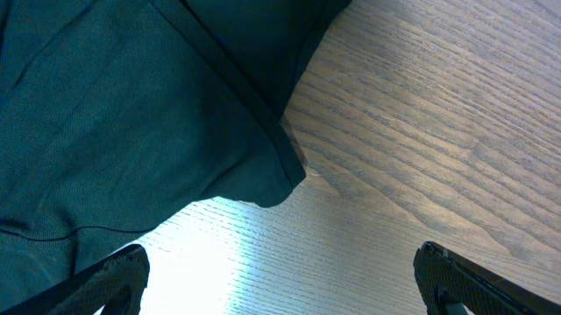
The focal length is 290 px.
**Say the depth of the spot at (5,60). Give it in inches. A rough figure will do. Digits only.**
7

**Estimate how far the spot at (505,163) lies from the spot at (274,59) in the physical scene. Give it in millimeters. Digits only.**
207

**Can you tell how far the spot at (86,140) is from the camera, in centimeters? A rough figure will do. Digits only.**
18

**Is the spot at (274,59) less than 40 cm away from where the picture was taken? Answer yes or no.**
yes

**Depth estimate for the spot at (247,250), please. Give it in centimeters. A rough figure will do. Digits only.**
21

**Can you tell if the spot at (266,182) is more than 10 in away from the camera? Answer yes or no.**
no

